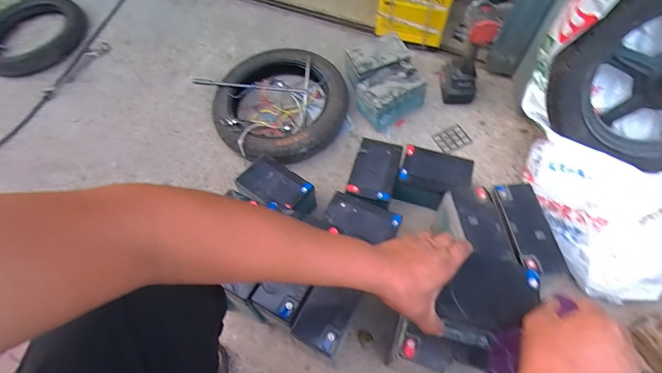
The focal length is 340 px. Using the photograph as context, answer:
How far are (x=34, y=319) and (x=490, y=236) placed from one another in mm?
595

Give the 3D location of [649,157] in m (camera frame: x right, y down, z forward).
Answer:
(0.592, -0.054, 0.634)

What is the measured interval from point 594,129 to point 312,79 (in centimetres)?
65.2

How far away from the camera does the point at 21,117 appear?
951mm

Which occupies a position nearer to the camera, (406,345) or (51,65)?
(406,345)

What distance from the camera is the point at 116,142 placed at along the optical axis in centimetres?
90.2

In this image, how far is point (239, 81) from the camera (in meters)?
0.94

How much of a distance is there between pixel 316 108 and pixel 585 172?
0.62 meters

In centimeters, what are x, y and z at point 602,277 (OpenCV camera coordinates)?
(50.6, 16.9, 63.6)

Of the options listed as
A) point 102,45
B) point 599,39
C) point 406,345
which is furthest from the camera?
point 102,45

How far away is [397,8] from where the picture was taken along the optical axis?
3.181 ft

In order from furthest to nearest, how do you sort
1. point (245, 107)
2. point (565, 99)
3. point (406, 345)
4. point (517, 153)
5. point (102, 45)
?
point (102, 45), point (245, 107), point (517, 153), point (565, 99), point (406, 345)

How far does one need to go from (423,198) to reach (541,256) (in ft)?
1.00

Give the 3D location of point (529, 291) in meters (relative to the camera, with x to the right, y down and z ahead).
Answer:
(0.256, 0.136, 0.441)

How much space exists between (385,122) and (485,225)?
1.277 ft

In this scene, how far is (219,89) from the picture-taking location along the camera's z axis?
0.91 m

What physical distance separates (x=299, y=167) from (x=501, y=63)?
635mm

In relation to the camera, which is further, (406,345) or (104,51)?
(104,51)

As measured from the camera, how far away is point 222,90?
35.79 inches

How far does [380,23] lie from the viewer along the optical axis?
3.289ft

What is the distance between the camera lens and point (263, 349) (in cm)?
65.3

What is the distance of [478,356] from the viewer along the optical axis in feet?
1.60
